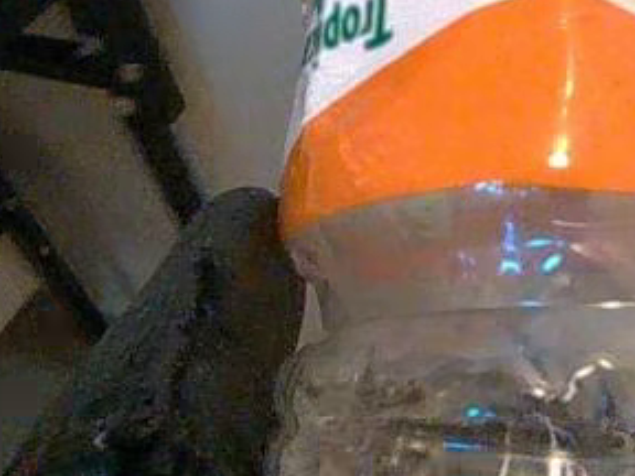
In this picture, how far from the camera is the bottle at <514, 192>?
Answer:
7.0 centimeters
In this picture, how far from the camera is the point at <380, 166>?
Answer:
7.6 centimeters
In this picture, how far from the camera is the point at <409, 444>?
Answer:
7.1 centimeters
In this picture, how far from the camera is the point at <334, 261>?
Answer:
8.1 centimeters
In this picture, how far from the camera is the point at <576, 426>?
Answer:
6.7 centimeters
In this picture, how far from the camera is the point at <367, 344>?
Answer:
7.7 centimeters
